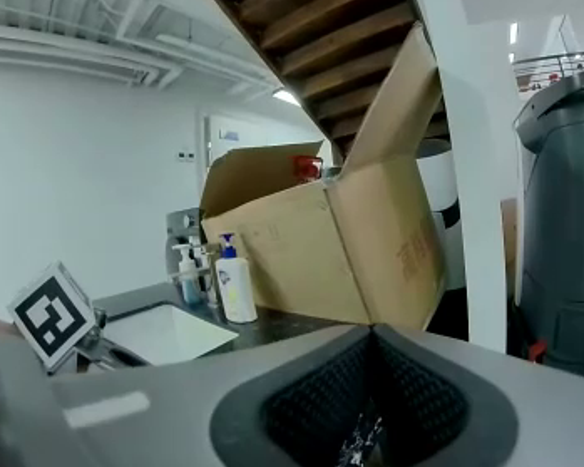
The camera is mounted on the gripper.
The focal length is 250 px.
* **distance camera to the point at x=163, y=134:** 2.62 meters
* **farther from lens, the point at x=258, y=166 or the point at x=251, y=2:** the point at x=251, y=2
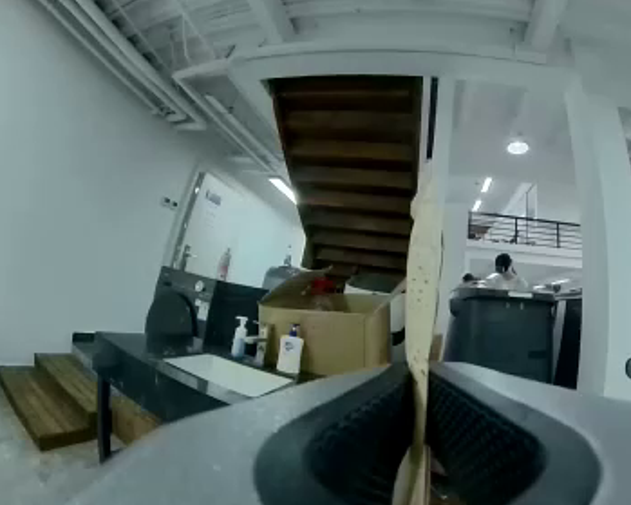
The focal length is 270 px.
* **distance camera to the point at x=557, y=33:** 0.94 meters
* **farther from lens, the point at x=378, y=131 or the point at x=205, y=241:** the point at x=205, y=241
